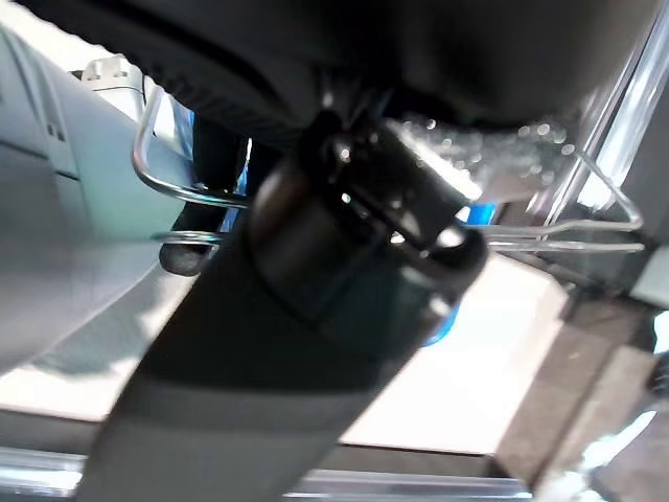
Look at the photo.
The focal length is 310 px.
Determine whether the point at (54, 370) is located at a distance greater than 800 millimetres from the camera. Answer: No.
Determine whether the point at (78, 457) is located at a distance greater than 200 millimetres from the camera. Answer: Yes.
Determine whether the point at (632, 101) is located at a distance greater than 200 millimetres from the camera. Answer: Yes.
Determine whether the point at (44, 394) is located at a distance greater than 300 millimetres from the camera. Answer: Yes.
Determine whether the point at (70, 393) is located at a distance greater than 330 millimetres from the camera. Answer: Yes.
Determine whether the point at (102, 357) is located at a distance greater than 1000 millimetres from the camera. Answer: No.
